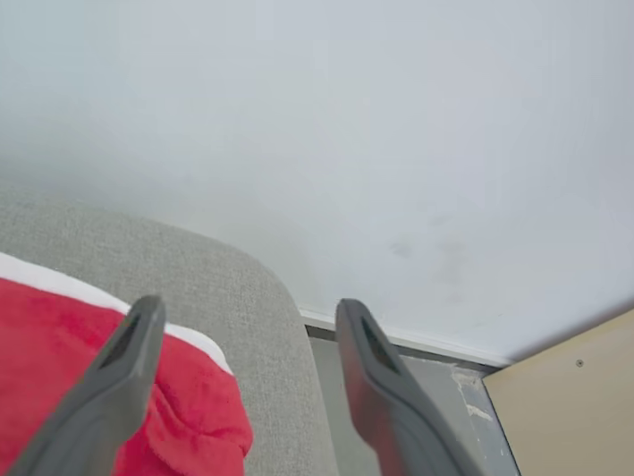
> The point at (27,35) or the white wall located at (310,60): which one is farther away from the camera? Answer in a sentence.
Of the point at (27,35) and the white wall located at (310,60), the more remote from the camera is the white wall located at (310,60).
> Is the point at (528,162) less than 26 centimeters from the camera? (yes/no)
no
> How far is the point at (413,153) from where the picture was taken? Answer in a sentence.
The estimated depth of the point at (413,153) from the camera is 51.7 centimeters.
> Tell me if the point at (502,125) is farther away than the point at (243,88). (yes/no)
yes
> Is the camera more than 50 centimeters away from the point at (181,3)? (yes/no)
no
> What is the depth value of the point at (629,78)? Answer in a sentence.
The distance from the camera to the point at (629,78) is 49.5 centimeters.
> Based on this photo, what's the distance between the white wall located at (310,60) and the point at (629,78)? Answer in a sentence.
Measured point to point, the white wall located at (310,60) and the point at (629,78) are 34.4 centimeters apart.
